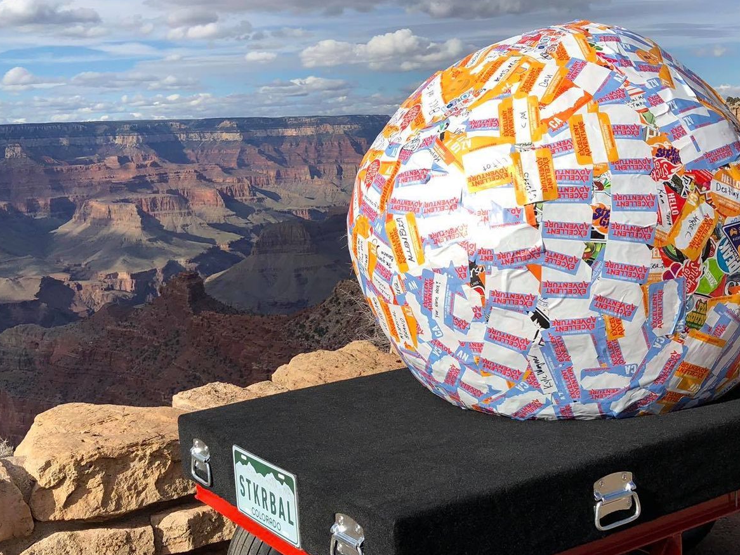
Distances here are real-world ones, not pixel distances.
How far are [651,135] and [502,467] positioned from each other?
920mm

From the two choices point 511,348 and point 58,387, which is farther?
point 58,387

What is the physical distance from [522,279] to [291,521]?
83cm

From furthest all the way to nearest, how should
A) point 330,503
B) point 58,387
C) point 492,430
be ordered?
point 58,387, point 492,430, point 330,503

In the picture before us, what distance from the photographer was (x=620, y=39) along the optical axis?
2.59m

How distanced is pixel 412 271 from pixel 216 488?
0.87 meters

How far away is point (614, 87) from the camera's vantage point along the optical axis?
238cm

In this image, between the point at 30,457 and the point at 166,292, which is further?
the point at 166,292

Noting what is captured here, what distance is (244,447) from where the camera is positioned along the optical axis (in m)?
2.44

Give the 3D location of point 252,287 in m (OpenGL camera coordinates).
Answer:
(-9.44, -0.77, -72.52)

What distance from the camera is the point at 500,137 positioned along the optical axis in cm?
231

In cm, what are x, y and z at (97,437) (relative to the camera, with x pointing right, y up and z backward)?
(-101, -60, -335)

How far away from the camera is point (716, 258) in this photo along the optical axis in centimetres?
233

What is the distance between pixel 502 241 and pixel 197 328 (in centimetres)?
3810

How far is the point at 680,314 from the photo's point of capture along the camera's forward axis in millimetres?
2301

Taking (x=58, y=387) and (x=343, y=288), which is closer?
(x=343, y=288)

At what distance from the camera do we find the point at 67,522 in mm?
3294

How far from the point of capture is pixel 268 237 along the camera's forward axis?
73.8 meters

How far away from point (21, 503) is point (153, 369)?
38836mm

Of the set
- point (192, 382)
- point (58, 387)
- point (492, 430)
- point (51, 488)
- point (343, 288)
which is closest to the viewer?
point (492, 430)

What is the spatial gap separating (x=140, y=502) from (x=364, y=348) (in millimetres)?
1463

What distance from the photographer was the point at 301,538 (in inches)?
86.6

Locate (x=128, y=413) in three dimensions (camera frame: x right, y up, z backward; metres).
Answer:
(-0.99, -0.56, -3.68)
